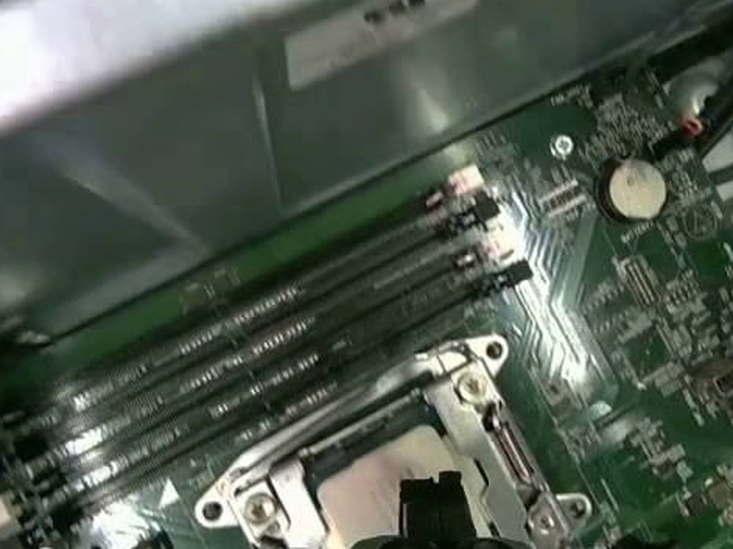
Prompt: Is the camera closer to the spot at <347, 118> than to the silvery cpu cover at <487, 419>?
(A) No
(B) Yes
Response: B

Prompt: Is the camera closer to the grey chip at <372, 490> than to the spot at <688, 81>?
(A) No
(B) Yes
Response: B

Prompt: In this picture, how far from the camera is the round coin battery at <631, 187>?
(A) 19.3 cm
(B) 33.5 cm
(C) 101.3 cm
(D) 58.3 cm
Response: A

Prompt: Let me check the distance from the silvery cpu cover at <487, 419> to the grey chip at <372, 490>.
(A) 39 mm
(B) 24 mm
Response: A

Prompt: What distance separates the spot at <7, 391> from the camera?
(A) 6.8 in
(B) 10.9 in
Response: A

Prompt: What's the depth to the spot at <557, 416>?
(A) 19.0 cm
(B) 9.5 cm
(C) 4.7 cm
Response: A

